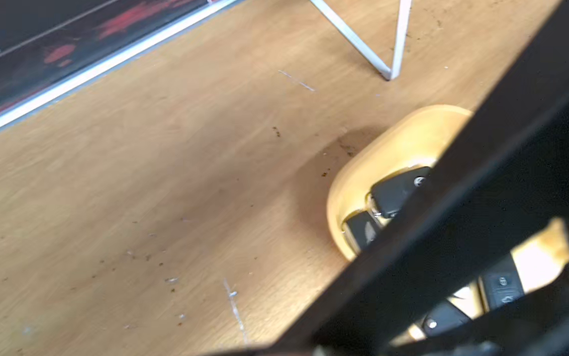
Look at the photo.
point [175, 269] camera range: 311 millimetres
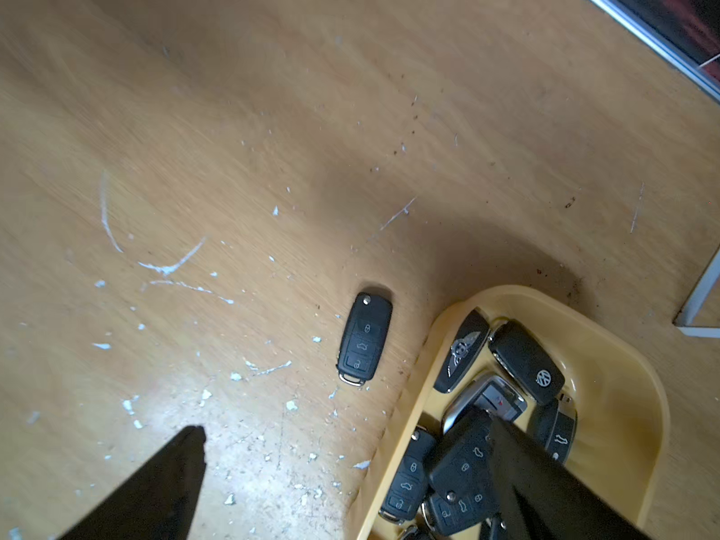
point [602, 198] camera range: 305 millimetres
